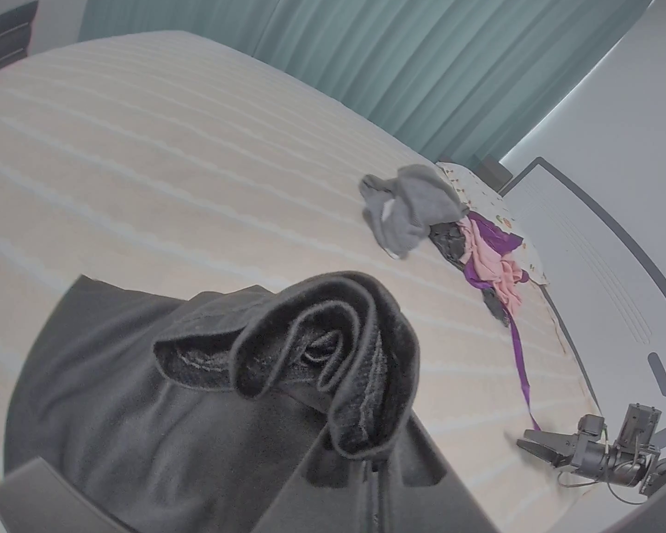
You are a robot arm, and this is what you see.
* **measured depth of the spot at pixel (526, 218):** 97.4 centimeters
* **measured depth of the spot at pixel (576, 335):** 59.7 centimeters
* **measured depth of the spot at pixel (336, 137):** 64.1 centimeters
